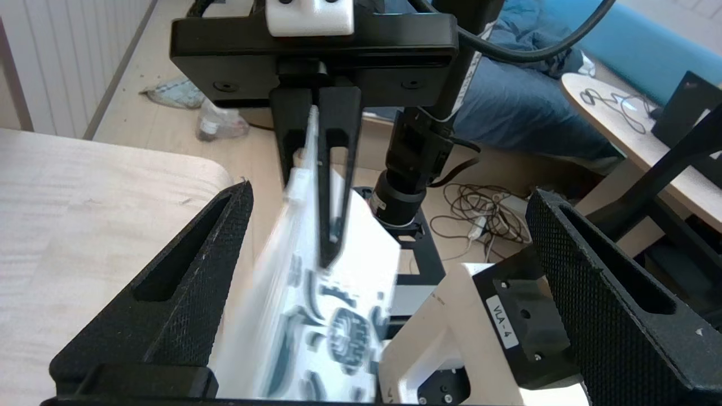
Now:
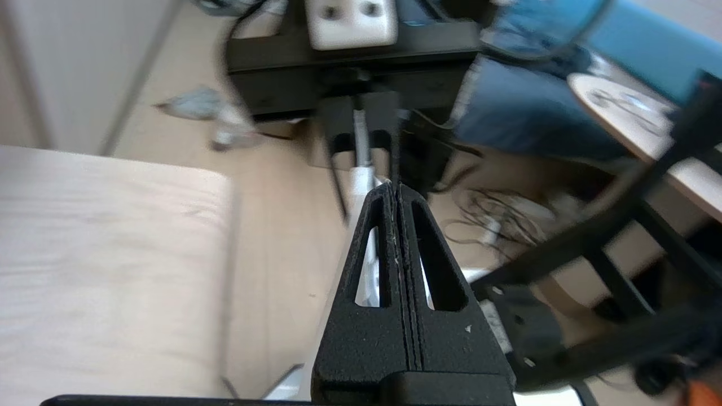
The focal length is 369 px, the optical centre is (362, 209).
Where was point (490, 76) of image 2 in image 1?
[481, 72]
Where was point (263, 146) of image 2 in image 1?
[250, 137]
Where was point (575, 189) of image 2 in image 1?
[562, 187]
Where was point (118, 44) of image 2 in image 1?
[101, 27]
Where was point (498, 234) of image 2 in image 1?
[484, 229]
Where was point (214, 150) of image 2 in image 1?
[200, 139]
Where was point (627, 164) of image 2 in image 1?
[614, 164]
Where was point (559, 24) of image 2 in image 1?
[550, 23]
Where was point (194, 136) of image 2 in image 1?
[180, 125]
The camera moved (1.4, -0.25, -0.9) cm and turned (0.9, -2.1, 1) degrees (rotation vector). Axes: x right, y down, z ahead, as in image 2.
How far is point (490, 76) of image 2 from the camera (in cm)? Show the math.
Same point in image 1: (481, 72)
Lens distortion: small
Without the rotation = (481, 72) rotated by (-0.9, 2.1, -1) degrees = (493, 75)
Shift in x = 493 - 490 = 3 px, too small to triangulate
Depth by eye: about 148.7 cm
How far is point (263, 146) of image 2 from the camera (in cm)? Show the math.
Same point in image 1: (250, 137)
Lens distortion: small
Without the rotation = (250, 137) rotated by (-0.9, 2.1, -1) degrees = (264, 146)
Shift in x = 264 - 263 = 1 px, too small to triangulate
Depth by eye: about 164.4 cm
